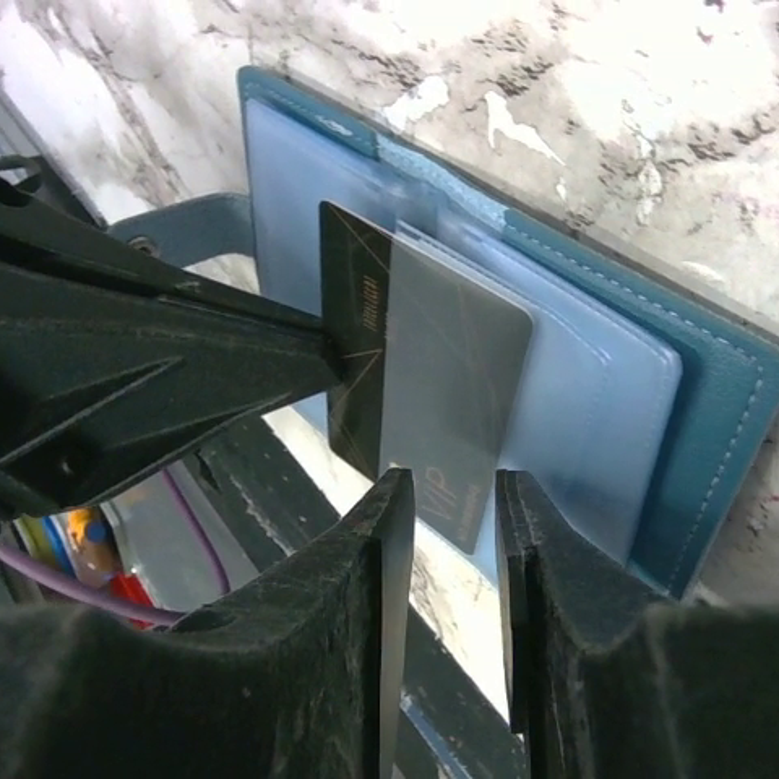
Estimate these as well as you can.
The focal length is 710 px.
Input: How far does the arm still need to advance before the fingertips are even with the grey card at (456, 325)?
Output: 22 millimeters in the pointing direction.
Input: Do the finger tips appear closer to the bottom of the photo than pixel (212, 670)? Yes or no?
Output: No.
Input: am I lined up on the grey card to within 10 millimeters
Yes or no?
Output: No
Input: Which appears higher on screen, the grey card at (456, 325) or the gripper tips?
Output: The grey card at (456, 325) is higher in the camera image.
